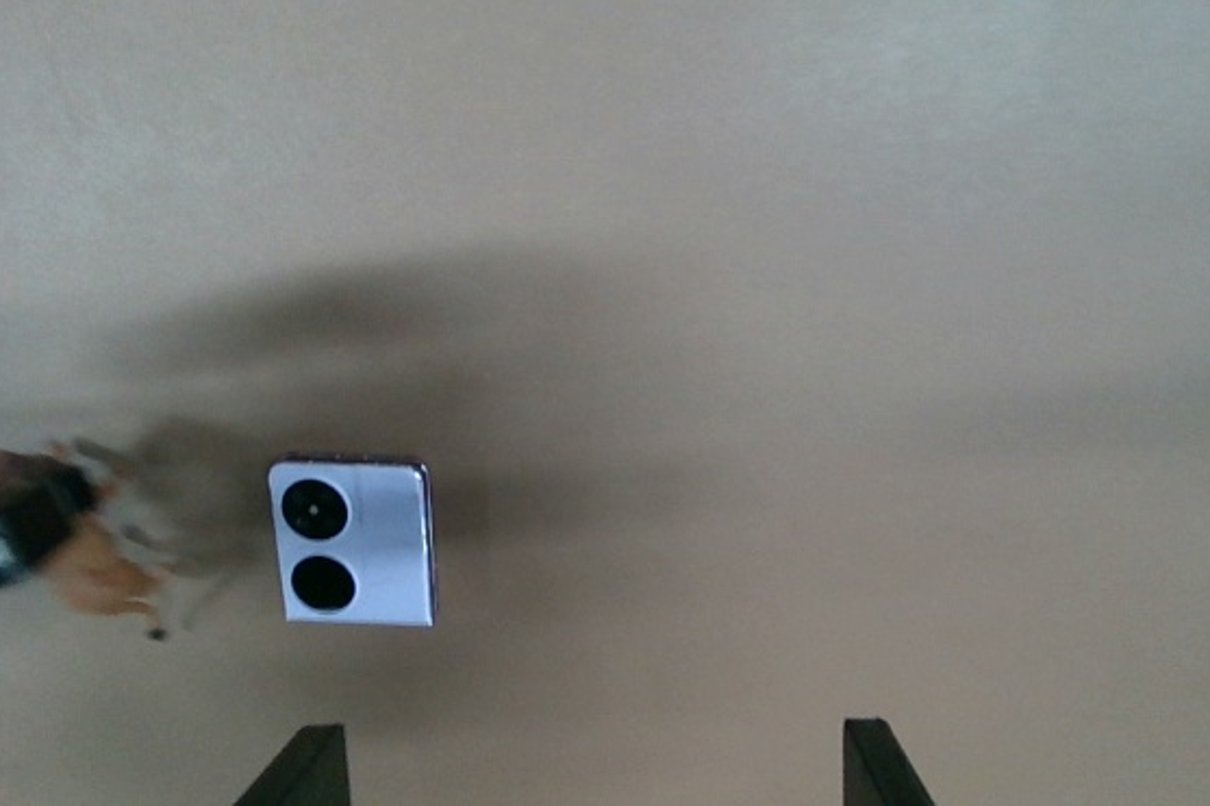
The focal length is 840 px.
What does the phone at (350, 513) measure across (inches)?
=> Looks like 3.0 inches.
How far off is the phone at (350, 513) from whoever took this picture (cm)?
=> About 39.9 centimetres from the camera.
